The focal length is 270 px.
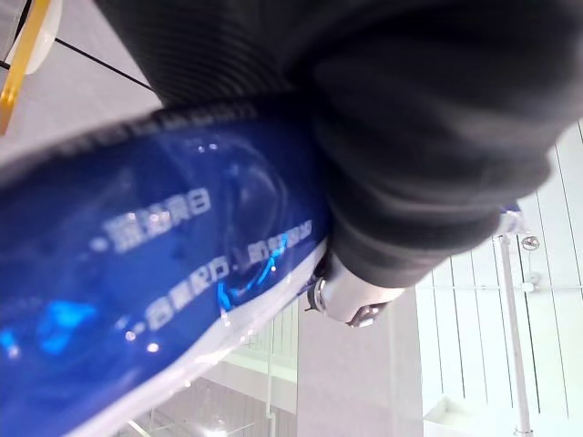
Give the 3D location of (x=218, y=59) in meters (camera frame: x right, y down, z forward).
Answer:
(-0.018, -0.037, 0.062)

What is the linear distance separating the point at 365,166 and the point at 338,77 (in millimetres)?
20

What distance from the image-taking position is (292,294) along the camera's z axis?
83 millimetres

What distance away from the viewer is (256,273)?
0.067 metres

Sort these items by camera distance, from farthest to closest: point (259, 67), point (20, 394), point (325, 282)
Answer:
point (325, 282) > point (259, 67) > point (20, 394)

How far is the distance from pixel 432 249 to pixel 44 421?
0.281ft

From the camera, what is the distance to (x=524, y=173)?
60mm

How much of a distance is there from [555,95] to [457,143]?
1.6 centimetres

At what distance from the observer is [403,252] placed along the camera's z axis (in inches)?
3.00

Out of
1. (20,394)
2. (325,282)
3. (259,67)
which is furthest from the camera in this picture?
(325,282)

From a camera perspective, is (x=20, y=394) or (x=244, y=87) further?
(x=244, y=87)

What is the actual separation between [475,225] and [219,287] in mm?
66

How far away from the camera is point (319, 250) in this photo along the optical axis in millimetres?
82

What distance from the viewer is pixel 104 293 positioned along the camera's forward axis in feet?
0.154

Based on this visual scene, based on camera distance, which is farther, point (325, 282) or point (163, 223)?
point (325, 282)

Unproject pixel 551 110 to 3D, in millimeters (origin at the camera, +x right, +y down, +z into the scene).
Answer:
(45, -21, 50)

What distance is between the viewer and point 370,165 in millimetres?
64

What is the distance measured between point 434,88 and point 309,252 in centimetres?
4.8

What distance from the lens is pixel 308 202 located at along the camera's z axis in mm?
73

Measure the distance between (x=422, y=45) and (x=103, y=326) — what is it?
0.233 feet

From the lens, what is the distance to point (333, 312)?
0.402 ft

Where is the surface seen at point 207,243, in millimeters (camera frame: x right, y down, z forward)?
(-19, 3, 57)
